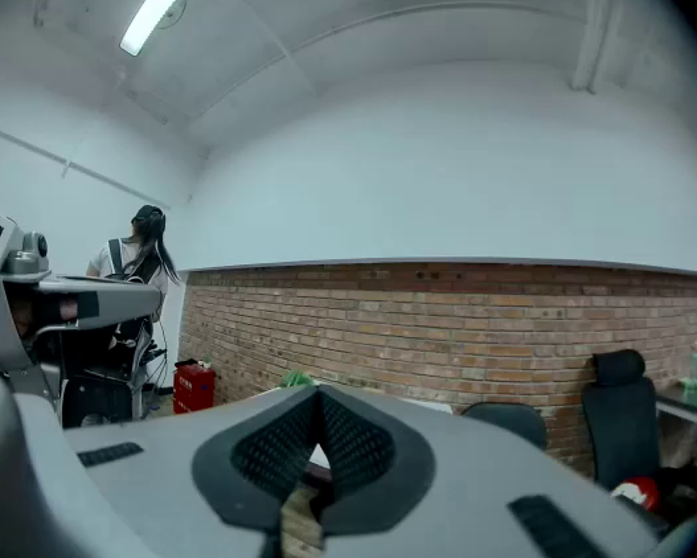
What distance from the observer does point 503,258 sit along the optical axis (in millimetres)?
778

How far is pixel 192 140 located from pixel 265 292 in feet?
7.739

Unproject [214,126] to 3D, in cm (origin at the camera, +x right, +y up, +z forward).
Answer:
(-147.1, 181.0, 167.2)

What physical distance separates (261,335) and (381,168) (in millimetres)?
1294

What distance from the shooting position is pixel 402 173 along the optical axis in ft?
3.287

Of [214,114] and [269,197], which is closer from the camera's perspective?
[269,197]

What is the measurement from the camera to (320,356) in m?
1.081

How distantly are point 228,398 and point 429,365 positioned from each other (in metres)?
1.462

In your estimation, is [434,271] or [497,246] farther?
[434,271]

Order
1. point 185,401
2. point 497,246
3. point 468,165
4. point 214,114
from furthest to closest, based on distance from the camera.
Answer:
point 214,114 > point 185,401 > point 468,165 > point 497,246

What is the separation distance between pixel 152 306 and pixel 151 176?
8.470ft

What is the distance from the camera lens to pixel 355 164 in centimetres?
111.5

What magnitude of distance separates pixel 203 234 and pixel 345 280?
1.475 meters

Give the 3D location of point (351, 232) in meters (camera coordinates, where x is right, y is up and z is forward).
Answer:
(0.016, 0.245, 1.030)

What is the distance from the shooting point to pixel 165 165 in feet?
5.029

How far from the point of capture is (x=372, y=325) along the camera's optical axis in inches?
40.49

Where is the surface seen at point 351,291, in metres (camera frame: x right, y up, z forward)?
(0.016, -0.070, 1.110)

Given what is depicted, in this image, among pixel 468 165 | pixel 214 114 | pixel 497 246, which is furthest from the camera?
pixel 214 114

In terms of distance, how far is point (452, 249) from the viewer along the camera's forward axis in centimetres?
84.9

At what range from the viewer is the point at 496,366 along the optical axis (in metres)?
0.788

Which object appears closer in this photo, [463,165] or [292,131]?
[463,165]

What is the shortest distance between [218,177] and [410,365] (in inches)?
92.03

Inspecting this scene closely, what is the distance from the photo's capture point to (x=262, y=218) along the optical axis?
1.287 metres
